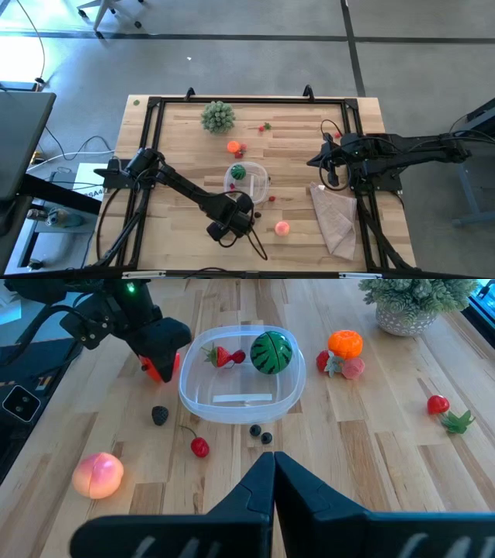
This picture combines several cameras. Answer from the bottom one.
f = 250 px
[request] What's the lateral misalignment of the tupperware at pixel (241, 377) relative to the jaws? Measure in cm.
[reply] 3.0cm to the left
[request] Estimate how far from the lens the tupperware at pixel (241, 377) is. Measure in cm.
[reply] 40.9cm
